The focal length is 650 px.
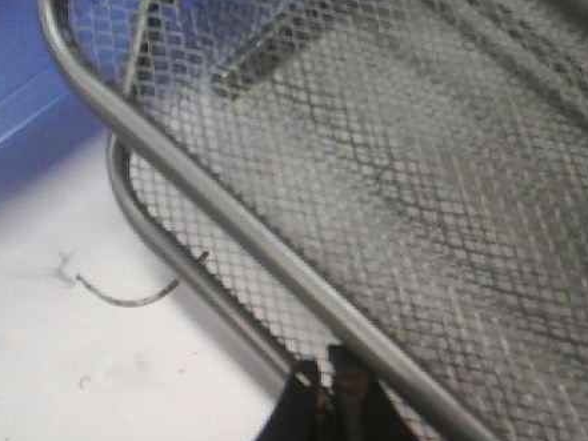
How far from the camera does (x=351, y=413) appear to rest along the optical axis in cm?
9.1

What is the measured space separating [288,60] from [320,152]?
0.041 meters

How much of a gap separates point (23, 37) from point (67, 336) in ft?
0.376

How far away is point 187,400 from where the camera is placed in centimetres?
19.8

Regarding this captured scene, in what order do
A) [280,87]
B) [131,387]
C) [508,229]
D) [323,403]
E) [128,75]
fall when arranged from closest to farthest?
[323,403] → [128,75] → [131,387] → [508,229] → [280,87]

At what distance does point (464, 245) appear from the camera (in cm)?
21.8

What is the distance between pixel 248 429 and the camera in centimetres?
19.5

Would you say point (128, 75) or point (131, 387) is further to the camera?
point (131, 387)

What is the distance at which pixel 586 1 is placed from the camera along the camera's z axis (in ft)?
0.222

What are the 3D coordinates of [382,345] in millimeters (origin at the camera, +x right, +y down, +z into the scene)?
(14, 20, 106)

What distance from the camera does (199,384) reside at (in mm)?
200

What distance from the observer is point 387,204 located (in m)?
0.224

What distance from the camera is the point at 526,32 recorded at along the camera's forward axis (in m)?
0.248

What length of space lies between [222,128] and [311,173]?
0.036 meters

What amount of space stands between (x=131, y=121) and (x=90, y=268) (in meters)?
0.106

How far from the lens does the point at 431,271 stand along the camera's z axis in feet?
0.704

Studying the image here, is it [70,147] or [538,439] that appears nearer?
[538,439]

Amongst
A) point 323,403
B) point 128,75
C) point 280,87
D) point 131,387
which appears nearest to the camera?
point 323,403

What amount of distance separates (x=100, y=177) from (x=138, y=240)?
0.087ft

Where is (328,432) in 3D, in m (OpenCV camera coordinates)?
(0.005, 0.029, 0.090)

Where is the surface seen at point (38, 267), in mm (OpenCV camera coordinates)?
(-81, 15, 214)

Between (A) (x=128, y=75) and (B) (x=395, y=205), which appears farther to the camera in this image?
(B) (x=395, y=205)

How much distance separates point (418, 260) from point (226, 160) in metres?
0.076
